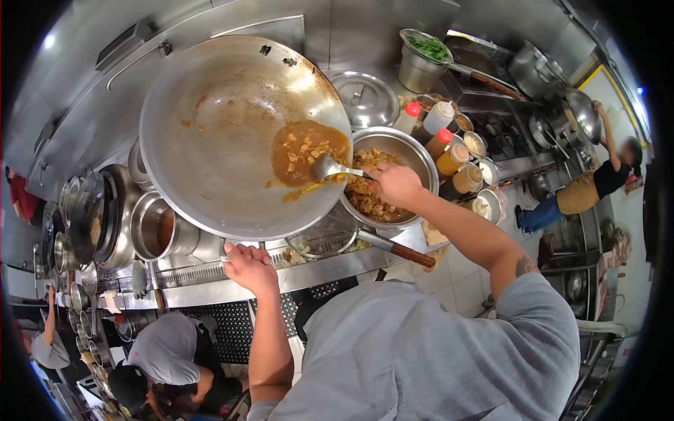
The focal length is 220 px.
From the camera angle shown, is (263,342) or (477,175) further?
(477,175)

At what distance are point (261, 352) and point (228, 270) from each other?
0.568ft

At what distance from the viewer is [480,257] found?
0.322m

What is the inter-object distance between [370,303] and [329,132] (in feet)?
1.553

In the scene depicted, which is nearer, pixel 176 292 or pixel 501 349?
pixel 501 349

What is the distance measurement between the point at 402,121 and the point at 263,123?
473 millimetres

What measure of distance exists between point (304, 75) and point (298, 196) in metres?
0.373

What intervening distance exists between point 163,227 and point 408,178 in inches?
33.30

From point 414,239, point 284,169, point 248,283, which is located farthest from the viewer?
point 414,239

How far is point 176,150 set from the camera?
0.391 m

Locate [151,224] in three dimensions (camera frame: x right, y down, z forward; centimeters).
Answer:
(-65.4, 4.5, 60.3)

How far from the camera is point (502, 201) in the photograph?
68.4 centimetres

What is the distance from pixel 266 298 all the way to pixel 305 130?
0.484 m

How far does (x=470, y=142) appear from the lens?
73.4 centimetres

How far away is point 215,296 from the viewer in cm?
62.7

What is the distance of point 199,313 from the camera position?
49.46 inches

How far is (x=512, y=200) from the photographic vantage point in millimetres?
1462

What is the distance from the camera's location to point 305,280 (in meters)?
0.660

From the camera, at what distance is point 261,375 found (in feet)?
1.030

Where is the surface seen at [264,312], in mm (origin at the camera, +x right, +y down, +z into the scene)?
(-116, 181, 351)

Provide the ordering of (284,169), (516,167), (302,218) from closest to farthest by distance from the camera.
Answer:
(302,218)
(284,169)
(516,167)

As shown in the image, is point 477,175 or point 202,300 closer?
point 477,175

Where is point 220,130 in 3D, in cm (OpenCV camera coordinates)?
(-29.8, -22.6, 51.4)
